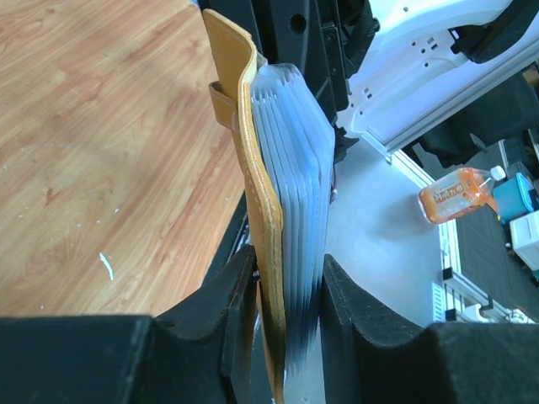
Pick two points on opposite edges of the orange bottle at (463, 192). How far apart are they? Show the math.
Real span ≈ 10.7 cm
Edges: (457, 169), (468, 212)
Apparent span = √((468 − 457)² + (212 − 169)²) = 44 px
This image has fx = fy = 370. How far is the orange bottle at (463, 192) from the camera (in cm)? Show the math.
Distance from the camera = focal length × real span ÷ apparent span = 370 × 10.7 ÷ 44 = 90.0 cm
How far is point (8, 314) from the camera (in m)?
0.34
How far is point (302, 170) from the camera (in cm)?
8.7
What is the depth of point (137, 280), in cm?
42.4
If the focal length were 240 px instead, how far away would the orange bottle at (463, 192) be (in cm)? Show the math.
Distance from the camera = focal length × real span ÷ apparent span = 240 × 10.7 ÷ 44 = 58.4 cm
